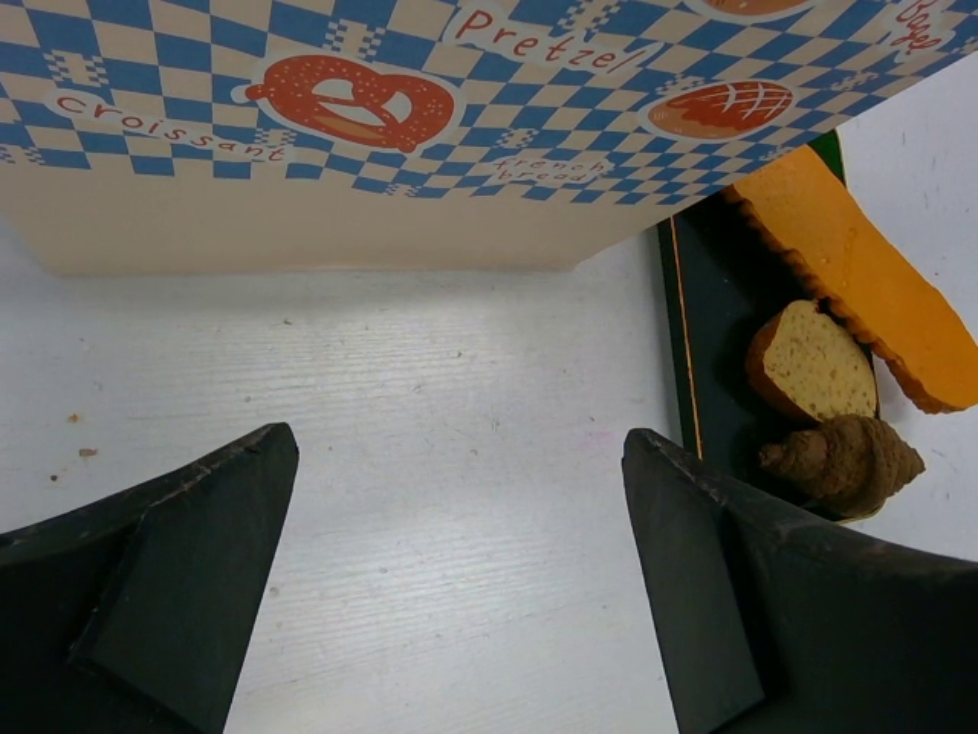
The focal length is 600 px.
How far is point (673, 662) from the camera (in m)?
0.113
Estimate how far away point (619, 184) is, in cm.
24.6
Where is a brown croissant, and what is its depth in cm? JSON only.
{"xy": [850, 462], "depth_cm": 38.4}
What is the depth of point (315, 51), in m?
0.138
